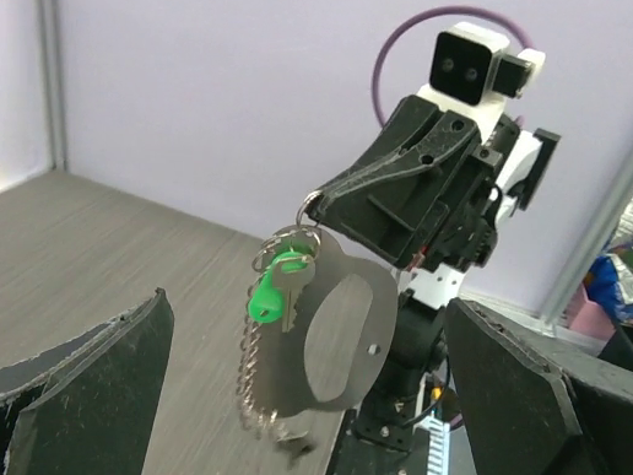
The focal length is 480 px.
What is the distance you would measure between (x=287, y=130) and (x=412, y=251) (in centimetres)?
60.2

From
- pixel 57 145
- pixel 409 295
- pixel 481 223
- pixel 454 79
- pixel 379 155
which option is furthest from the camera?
pixel 57 145

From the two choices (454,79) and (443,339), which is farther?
(443,339)

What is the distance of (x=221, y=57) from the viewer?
82.6cm

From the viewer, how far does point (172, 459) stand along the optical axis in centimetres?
50.2

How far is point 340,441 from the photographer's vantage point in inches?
22.33

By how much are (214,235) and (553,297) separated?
62.7 centimetres

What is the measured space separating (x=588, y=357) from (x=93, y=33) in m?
0.974

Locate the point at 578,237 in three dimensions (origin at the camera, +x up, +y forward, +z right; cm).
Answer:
(0.0, 80.0, 44.1)

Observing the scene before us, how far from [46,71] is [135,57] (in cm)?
18.9

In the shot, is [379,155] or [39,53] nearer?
[379,155]

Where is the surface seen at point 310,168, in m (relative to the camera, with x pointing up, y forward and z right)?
(0.124, 0.877, -0.010)

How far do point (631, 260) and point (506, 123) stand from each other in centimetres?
83.2

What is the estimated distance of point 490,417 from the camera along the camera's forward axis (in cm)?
11.3

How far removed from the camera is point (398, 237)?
298 millimetres

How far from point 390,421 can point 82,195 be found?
702 mm

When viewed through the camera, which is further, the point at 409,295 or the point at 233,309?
the point at 233,309

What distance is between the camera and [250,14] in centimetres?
78.2

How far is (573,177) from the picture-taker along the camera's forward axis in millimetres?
759

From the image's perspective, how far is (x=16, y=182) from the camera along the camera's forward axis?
2.992ft

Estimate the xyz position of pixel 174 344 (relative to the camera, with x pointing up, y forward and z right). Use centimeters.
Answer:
(-14.3, 64.3, -19.0)

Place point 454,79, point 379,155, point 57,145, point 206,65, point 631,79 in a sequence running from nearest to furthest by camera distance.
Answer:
point 379,155 → point 454,79 → point 631,79 → point 206,65 → point 57,145

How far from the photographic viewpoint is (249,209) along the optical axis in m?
0.946
